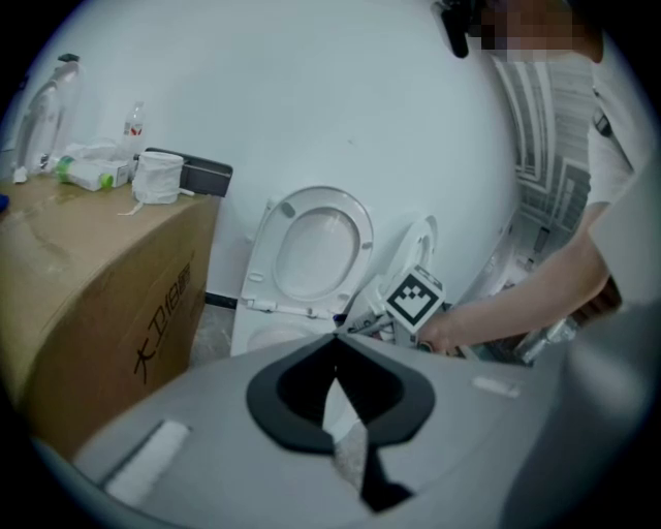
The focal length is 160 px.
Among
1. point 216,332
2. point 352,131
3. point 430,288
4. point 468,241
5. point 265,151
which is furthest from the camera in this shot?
point 468,241

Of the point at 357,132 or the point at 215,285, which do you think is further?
the point at 215,285

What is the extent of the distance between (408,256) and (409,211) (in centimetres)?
31.3

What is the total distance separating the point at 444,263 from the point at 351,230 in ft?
4.650

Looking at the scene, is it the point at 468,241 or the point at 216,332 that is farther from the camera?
the point at 468,241

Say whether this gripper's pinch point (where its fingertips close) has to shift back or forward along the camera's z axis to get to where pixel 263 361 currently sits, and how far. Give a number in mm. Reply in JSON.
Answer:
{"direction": "back", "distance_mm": 41}

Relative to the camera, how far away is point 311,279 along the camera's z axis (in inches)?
19.47

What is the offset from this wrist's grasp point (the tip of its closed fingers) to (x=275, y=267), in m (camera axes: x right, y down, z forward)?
(-0.163, -0.035, 0.303)

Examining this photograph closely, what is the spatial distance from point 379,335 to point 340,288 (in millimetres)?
315

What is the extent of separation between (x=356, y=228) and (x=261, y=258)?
28.6cm

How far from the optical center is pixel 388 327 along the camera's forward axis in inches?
8.48

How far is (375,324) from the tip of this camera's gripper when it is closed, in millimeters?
145

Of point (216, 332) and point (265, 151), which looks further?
point (216, 332)

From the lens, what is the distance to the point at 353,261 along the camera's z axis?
0.509m

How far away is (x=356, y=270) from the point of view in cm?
52.4

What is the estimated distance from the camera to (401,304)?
19.8 centimetres

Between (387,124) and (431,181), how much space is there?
46.2 centimetres

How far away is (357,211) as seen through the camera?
44.2cm

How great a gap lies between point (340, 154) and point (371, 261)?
0.646 m

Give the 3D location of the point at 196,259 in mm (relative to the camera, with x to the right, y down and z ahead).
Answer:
(-476, -2, 448)

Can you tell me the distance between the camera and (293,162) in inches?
22.15

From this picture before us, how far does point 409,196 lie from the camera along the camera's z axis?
0.832 metres

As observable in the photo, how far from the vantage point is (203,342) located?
23.13 inches

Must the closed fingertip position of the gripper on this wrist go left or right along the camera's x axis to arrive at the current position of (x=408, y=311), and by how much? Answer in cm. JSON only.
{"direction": "right", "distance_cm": 9.5}

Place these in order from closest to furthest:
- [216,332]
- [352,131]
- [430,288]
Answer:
[430,288] < [352,131] < [216,332]

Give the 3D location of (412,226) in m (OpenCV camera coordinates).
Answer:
(0.468, -0.195, 0.830)

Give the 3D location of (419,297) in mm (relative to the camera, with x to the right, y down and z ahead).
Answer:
(118, 49, 188)
